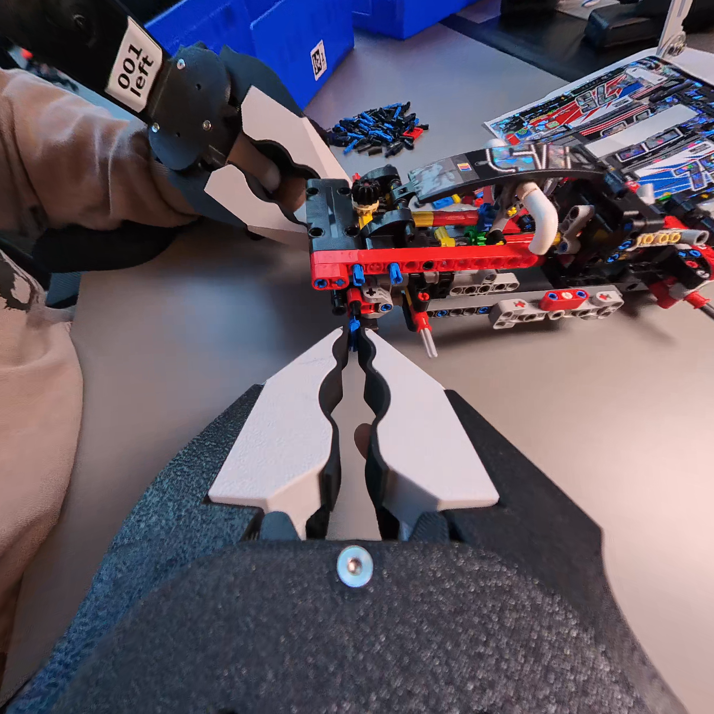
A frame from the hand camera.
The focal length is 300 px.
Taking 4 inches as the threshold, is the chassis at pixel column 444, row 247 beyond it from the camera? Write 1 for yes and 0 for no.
1

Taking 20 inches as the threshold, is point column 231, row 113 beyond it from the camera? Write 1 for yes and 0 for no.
0

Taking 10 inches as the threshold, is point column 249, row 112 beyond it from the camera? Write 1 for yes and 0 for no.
0

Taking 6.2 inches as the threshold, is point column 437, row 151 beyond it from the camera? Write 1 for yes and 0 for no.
1

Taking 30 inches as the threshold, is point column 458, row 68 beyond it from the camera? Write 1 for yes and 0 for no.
0

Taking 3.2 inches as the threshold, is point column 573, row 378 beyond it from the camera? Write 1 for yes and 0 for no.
1

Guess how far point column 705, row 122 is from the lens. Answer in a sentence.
Looking through the camera, point column 705, row 122 is about 10 inches away.

